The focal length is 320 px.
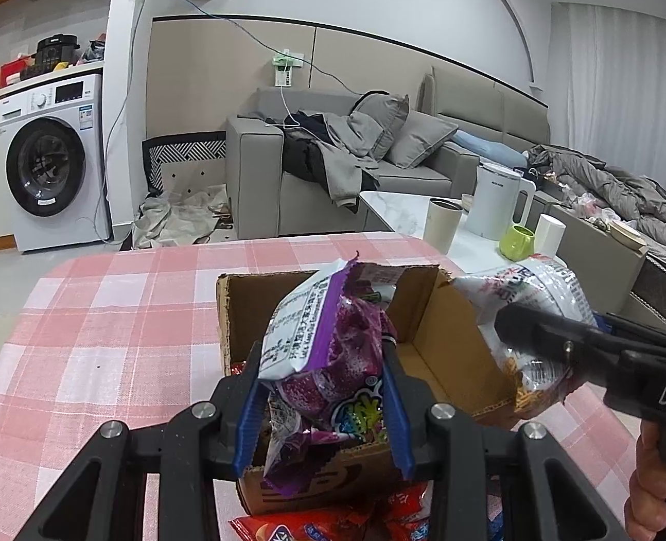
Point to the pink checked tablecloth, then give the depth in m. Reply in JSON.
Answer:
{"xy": [127, 332], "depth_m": 0.383}

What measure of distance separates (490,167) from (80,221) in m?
2.34

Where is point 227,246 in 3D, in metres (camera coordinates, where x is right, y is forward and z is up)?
(-0.217, 0.624, 0.050)

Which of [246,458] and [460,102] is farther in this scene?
[460,102]

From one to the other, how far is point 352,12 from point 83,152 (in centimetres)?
231.3

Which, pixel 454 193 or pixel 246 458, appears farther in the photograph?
pixel 454 193

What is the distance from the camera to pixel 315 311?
0.350 ft

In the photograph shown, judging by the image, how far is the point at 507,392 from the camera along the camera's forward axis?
25.3cm

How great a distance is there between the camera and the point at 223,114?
2.13 m

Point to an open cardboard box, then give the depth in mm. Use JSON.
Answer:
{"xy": [441, 342], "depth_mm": 353}

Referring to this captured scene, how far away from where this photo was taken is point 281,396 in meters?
0.10

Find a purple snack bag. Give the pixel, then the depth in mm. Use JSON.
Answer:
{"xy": [328, 352], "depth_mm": 90}

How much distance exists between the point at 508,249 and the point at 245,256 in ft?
3.13

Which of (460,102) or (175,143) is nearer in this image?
(175,143)

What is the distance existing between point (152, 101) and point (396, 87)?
2.05 metres

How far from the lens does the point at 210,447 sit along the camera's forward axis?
2.61 inches

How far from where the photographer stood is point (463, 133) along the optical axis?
2.36 metres

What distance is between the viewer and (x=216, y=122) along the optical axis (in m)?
2.15

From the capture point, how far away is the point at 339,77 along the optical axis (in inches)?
88.85

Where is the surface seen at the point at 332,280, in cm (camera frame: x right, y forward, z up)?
(0.0, 11.5, -0.3)
